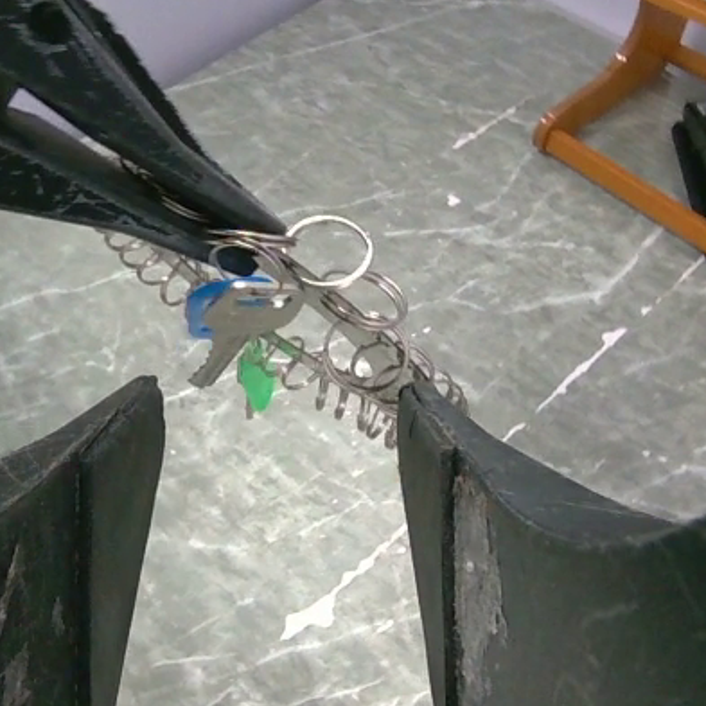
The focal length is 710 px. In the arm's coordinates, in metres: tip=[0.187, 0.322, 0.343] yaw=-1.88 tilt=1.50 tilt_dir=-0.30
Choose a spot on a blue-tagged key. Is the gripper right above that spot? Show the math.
Blue-tagged key: at (205, 293)
Spot straight below the gripper: (376, 657)
Offset right in the picture ≈ -0.022 m
Offset up in the picture ≈ 0.030 m
Picture right, in the arm's axes = (cos(yaw), sin(yaw)) = (cos(-1.88), sin(-1.88)) = (-0.304, -0.953)
Picture up, in the arm's axes = (-sin(yaw), cos(yaw)) = (0.953, -0.304)
Move = offset right × picture right + offset up × picture up = -0.022 × (-0.304, -0.953) + 0.030 × (0.953, -0.304) = (0.035, 0.012) m
New position = tip + move = (0.187, 0.322) + (0.035, 0.012) = (0.222, 0.334) m
Distance to move = √(0.035² + 0.012²) = 0.037 m
Lined up (within 0.02 m)? 0.037 ≥ 0.02, so no
